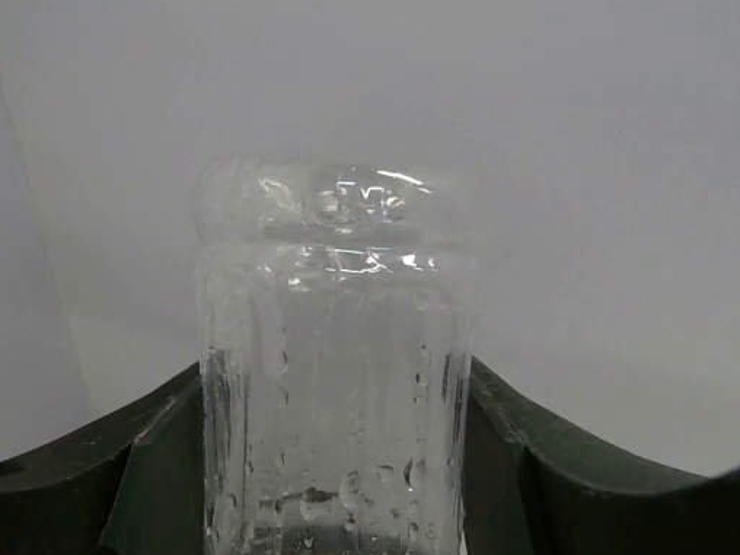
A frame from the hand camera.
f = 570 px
Which of the spot at pixel (337, 437) and the spot at pixel (128, 391) is at the front, depth-wise?
=> spot at pixel (337, 437)
Estimate the distance between the camera and the spot at pixel (351, 24). Report lengths in mm. Digits only.
=> 297
Tell me the distance from the viewpoint to the spot at pixel (532, 54). Report lengths in mm. Digits only.
=> 282
